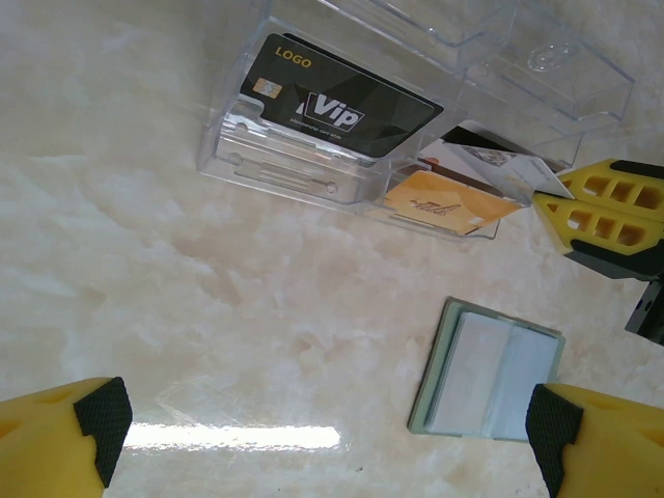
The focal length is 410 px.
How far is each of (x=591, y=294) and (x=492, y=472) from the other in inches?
7.78

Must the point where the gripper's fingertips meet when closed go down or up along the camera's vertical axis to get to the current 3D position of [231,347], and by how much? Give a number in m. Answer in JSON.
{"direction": "down", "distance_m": 0.020}

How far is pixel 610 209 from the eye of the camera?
0.651 ft

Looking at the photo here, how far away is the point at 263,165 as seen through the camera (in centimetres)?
23.2

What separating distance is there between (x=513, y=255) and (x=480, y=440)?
0.161 meters

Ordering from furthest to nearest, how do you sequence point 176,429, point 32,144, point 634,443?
point 176,429 → point 32,144 → point 634,443

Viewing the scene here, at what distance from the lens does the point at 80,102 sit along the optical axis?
188 mm

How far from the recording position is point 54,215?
188mm

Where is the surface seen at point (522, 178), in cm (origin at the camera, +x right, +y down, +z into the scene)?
(10.4, -3.9, 21.5)

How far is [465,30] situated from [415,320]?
0.210 m

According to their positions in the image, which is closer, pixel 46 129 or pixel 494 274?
pixel 46 129

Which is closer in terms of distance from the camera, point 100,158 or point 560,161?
point 100,158

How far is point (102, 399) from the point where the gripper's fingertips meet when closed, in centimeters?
4.8

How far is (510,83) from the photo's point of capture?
0.315 m

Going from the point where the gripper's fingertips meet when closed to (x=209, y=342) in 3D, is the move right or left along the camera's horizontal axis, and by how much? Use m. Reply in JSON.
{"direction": "left", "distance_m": 0.066}

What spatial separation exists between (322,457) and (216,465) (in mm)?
72

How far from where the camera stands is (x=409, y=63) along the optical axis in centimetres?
26.9

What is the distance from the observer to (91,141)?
19.2cm

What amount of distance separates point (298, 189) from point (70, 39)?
0.131m

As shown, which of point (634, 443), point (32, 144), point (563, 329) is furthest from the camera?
point (563, 329)

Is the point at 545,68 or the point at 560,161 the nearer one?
the point at 545,68

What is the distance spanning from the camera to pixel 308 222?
0.249 meters

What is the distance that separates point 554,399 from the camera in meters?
0.084

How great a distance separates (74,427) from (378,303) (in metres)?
0.221

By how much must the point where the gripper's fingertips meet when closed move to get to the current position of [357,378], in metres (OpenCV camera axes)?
(0.021, 0.052, 0.186)

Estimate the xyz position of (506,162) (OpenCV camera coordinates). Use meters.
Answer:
(0.090, -0.045, 0.202)

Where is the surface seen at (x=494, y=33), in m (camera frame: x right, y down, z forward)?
(0.126, -0.163, 0.300)
